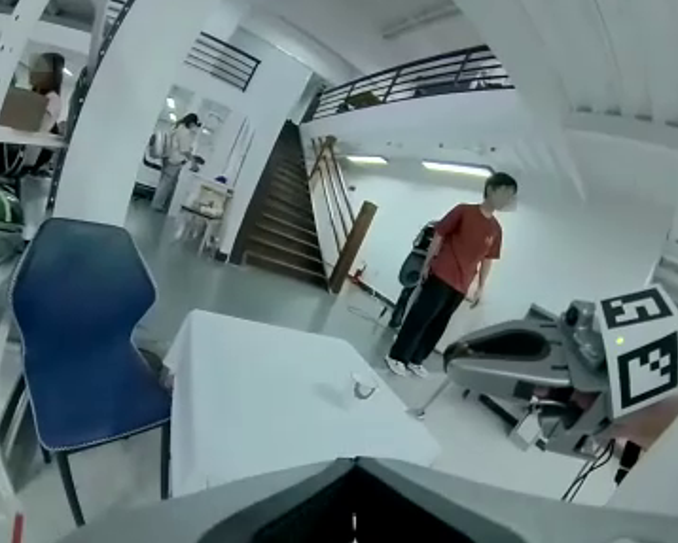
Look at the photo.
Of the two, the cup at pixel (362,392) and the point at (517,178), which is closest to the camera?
cup at pixel (362,392)
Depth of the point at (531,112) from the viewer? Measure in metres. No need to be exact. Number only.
2.0
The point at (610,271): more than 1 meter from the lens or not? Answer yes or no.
yes
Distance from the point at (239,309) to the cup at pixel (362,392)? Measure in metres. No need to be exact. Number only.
1.8
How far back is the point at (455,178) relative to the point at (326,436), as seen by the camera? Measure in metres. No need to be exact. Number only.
3.6
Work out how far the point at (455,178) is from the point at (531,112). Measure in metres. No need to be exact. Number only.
2.1
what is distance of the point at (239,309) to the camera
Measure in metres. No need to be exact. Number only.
2.3
